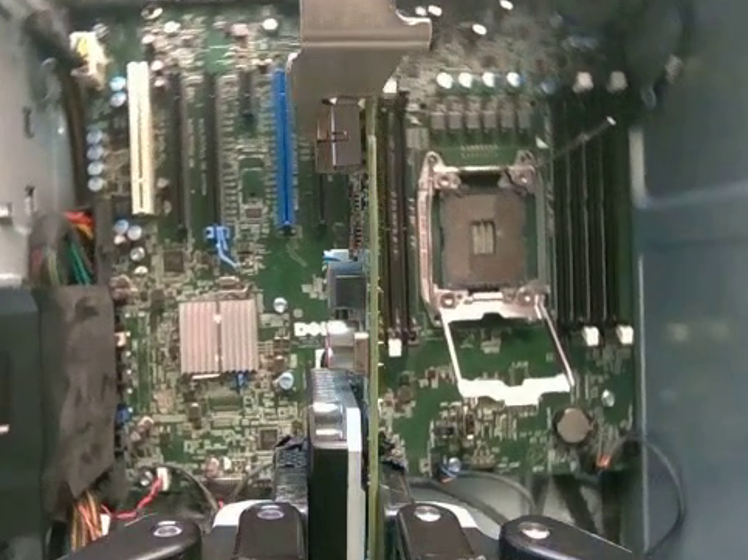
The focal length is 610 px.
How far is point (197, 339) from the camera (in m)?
0.352
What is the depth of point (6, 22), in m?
0.277
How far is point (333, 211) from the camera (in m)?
0.359
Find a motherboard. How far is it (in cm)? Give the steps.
Pixel: (504, 200)
Edge pixels: (114, 244), (628, 208)
Size in pixels = sqrt((628 - 114)^2 + (244 - 208)^2) = 515 px
Physical size ≈ 30.5 cm
Depth = focal length * physical size / size in pixels = 610 * 30.5 / 515 = 36.1 cm
